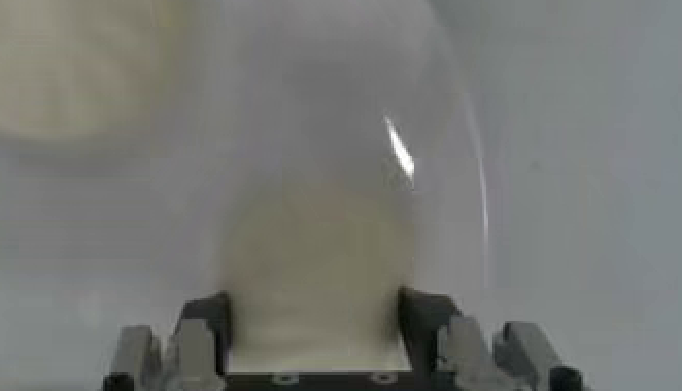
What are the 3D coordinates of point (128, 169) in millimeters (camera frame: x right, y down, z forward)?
(-70, -8, 218)

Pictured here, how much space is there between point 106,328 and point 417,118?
0.129 m

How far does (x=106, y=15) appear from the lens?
20.0 centimetres

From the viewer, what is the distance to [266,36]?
0.753ft

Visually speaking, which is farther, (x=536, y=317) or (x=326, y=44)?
(x=536, y=317)

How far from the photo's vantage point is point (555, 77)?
29.8 cm

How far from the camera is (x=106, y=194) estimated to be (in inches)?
8.52

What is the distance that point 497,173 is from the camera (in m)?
0.289

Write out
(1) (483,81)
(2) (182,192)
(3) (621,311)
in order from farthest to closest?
(3) (621,311) > (1) (483,81) > (2) (182,192)

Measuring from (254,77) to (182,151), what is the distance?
36 millimetres

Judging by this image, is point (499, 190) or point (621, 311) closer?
point (499, 190)

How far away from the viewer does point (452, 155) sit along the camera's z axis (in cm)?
25.1

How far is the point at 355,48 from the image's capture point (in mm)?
237

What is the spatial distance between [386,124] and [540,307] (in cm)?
11.8

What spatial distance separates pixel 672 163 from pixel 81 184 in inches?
10.54

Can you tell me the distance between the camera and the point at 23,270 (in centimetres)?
20.8

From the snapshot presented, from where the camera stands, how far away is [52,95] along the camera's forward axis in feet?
0.655

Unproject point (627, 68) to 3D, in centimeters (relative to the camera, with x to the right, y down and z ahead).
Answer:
(12.9, -5.8, 31.5)

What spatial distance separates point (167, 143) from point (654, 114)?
0.228 meters

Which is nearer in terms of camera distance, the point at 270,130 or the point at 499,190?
the point at 270,130

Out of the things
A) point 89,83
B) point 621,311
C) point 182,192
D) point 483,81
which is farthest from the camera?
point 621,311

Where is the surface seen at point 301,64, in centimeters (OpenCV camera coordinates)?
(-1.4, -4.6, 23.5)

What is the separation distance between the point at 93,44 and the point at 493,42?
162mm
